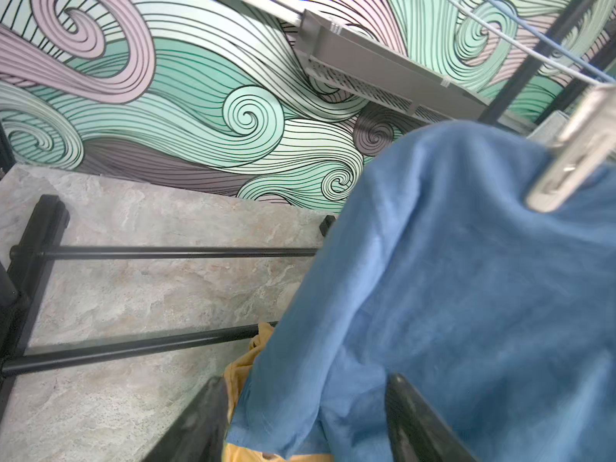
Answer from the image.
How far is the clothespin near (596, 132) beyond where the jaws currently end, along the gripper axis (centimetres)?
5.5 centimetres forward.
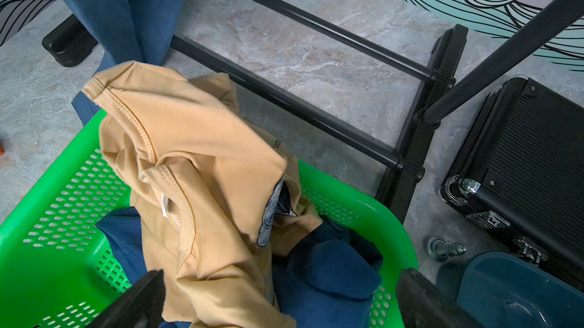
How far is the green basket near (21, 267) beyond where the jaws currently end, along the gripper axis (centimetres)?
10.0 centimetres forward.
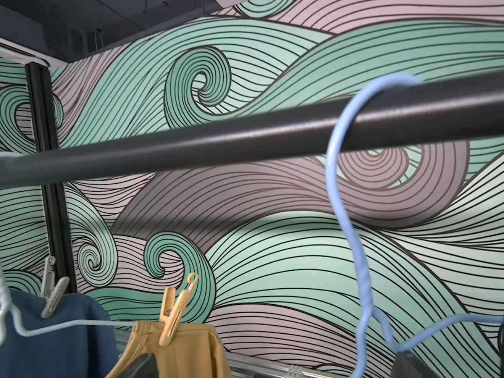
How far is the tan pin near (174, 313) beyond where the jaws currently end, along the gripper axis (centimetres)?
14.6 centimetres forward.
